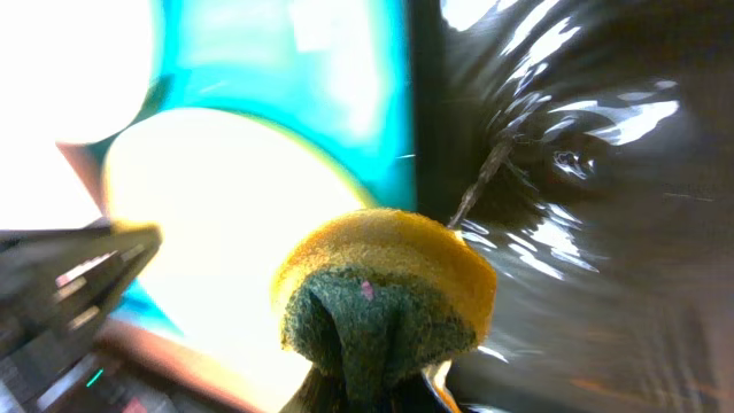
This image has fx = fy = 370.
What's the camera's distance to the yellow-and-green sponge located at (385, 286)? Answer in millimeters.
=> 76 mm
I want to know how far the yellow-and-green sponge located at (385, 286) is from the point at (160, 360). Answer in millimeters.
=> 383 mm
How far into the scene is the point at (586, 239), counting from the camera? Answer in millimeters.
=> 130 mm
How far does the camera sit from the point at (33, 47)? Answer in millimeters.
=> 200 mm
